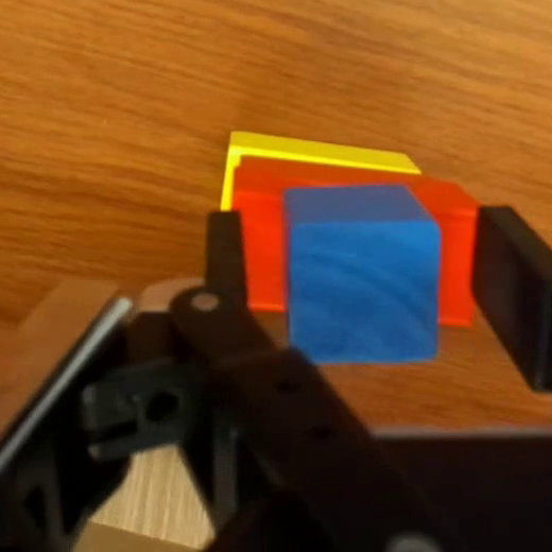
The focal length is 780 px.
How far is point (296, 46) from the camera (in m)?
0.268
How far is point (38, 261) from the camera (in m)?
0.291
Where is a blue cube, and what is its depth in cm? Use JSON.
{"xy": [362, 235], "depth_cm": 15.5}
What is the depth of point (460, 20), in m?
0.264
